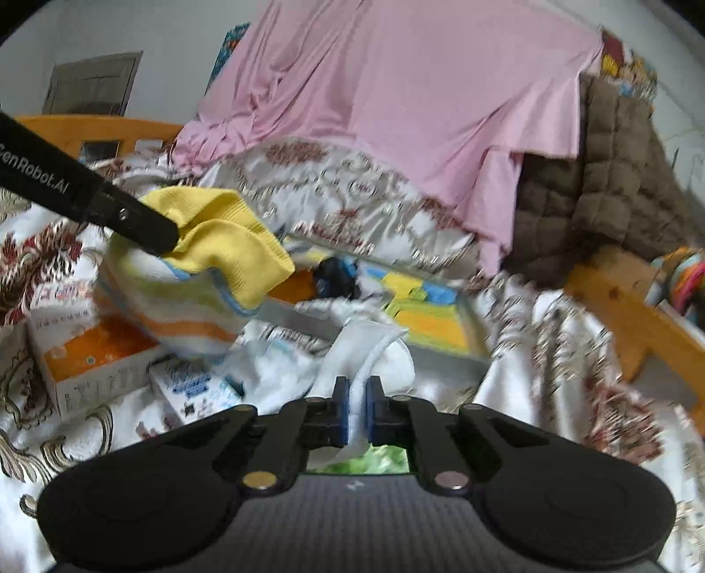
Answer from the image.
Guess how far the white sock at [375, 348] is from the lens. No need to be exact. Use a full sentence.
The camera sees the white sock at [375, 348] at a depth of 0.15 m.
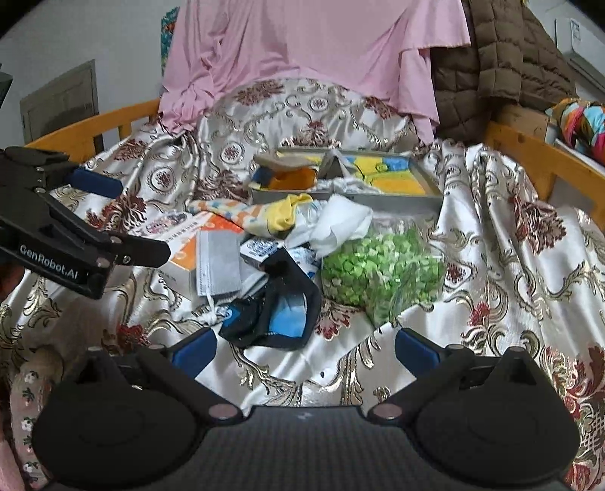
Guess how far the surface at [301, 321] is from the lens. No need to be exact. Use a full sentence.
The camera sees the surface at [301, 321] at a depth of 0.29 m.
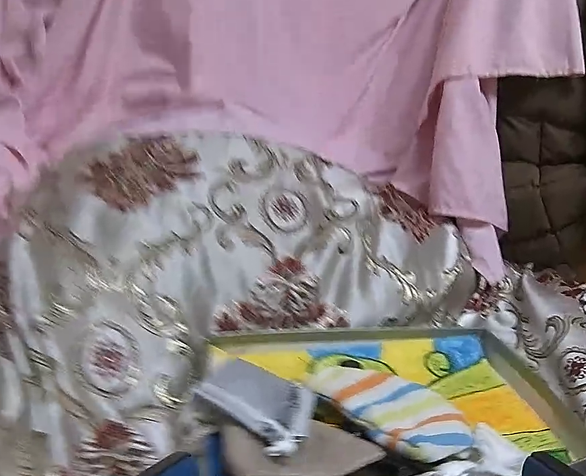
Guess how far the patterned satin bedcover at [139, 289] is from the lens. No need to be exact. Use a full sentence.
The camera sees the patterned satin bedcover at [139, 289] at a depth of 0.52 m.
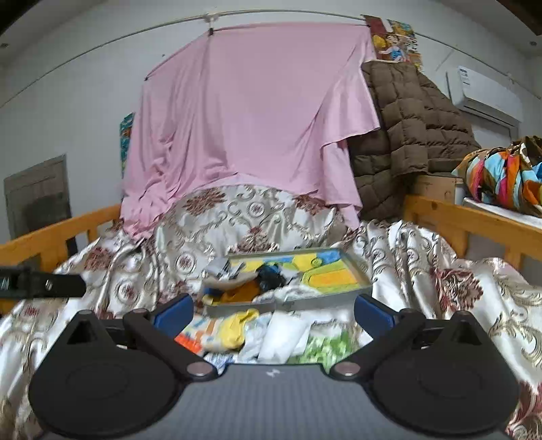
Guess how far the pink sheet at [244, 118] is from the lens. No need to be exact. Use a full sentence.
The camera sees the pink sheet at [244, 118] at a depth of 1.12 m.
